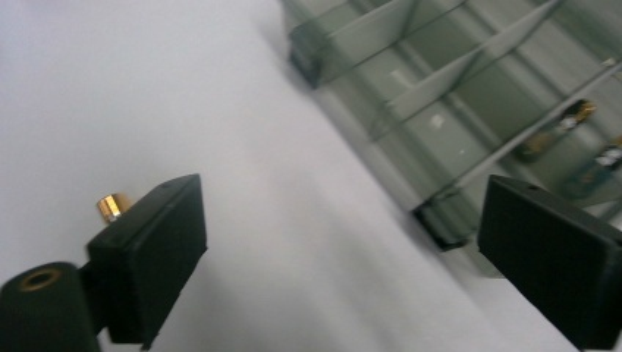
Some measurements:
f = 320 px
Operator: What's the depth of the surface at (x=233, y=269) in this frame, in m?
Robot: 0.167 metres
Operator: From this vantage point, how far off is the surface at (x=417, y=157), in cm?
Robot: 15.0 centimetres
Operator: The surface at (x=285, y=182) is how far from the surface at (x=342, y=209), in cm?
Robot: 3.6 centimetres
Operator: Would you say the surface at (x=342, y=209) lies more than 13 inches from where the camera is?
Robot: no
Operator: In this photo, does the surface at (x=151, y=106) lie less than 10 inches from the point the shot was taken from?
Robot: yes
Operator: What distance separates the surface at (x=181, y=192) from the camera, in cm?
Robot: 8.1 centimetres
